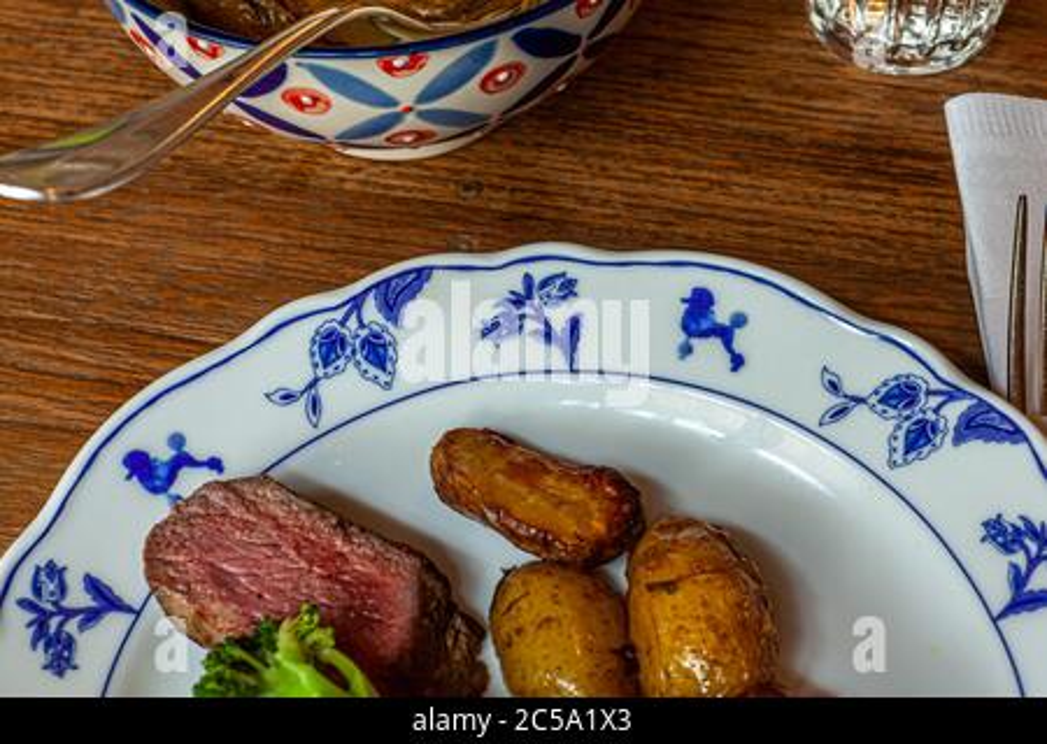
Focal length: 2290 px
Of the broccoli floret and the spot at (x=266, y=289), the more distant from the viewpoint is the spot at (x=266, y=289).
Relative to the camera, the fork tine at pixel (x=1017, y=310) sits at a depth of 0.578 m.
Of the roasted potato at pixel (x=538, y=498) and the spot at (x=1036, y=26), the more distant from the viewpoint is the spot at (x=1036, y=26).
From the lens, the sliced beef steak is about 0.541 m away.
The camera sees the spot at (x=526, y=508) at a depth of 0.537 m.
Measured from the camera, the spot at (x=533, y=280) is 0.588 m away.
